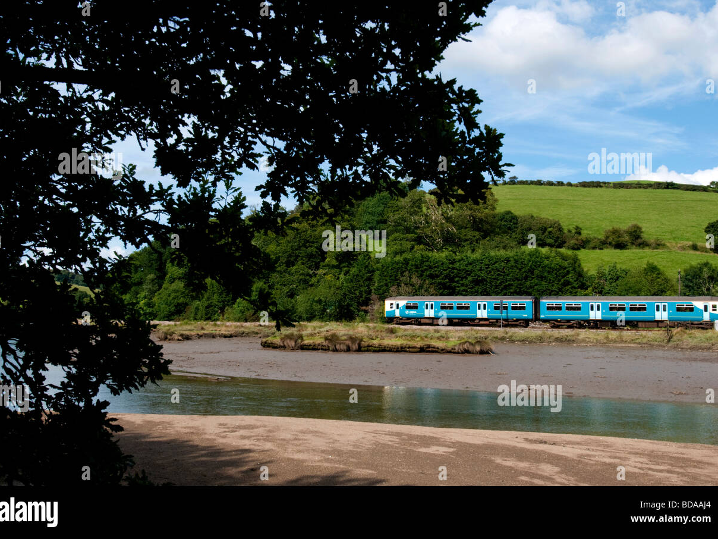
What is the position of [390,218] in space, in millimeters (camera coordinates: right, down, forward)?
(4120, -6592, 73475)

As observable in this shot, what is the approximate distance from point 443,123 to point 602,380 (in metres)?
23.0

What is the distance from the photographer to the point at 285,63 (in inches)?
187

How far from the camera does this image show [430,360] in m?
31.5

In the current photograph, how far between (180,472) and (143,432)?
3.87 m

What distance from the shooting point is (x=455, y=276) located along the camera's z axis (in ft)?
199

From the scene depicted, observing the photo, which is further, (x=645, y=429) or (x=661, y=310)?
(x=661, y=310)

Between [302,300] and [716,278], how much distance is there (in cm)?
4516

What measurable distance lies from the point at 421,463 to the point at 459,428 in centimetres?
494

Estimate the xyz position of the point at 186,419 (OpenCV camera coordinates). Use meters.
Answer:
(-4.19, 3.65, 13.74)

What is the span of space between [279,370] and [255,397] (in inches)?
326

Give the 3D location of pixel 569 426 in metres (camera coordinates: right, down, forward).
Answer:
(5.55, 4.16, 15.01)

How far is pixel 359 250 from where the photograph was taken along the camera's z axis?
158 feet

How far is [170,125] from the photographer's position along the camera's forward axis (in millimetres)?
5337

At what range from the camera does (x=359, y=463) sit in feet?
30.9

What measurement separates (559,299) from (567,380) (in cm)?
2634

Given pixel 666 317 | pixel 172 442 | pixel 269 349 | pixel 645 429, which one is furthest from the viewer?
pixel 666 317

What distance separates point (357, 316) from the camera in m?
60.5

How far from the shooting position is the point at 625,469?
970 centimetres

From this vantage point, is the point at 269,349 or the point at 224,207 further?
the point at 269,349

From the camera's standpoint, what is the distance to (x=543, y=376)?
83.8 ft
